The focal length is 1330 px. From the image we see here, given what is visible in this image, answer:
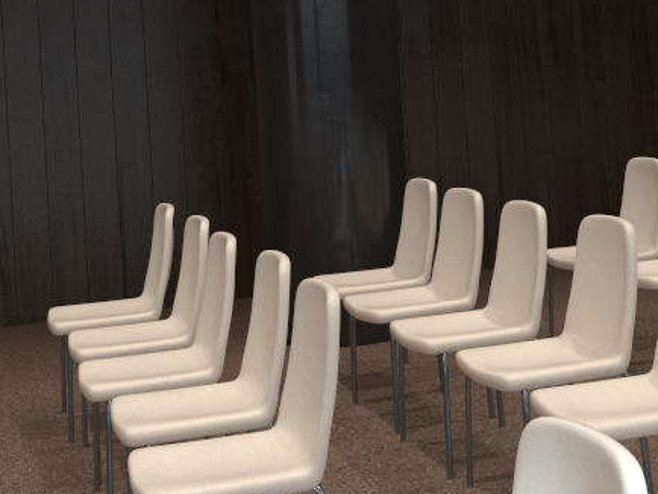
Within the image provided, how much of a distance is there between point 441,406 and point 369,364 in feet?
2.96

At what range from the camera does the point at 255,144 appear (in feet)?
28.1

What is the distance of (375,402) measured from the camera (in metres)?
5.95

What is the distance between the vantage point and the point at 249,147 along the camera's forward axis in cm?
857

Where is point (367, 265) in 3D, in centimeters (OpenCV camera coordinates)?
(20, 9, 703)

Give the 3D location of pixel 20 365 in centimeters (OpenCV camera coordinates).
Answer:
(-160, 59, 717)

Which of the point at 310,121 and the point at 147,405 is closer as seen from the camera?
the point at 147,405

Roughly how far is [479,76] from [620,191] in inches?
52.6

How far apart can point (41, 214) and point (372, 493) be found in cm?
410

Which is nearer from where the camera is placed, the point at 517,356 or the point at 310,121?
the point at 517,356

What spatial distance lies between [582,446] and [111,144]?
256 inches

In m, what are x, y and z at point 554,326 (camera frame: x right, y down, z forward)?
(1.19, 0.41, 7.20)

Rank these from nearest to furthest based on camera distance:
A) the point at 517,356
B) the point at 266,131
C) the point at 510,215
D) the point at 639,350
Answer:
the point at 517,356, the point at 510,215, the point at 639,350, the point at 266,131

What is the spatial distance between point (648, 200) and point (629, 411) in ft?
9.65

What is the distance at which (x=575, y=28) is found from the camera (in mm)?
9131

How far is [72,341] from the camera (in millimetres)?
5319

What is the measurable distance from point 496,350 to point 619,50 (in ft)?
16.9

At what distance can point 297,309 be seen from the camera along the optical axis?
12.4ft

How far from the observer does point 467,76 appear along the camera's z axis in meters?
8.95

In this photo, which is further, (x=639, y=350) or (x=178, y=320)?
(x=639, y=350)

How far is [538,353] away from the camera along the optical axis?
15.1 feet

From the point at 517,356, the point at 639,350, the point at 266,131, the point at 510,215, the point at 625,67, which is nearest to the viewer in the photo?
the point at 517,356

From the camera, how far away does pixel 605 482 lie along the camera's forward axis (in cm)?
207
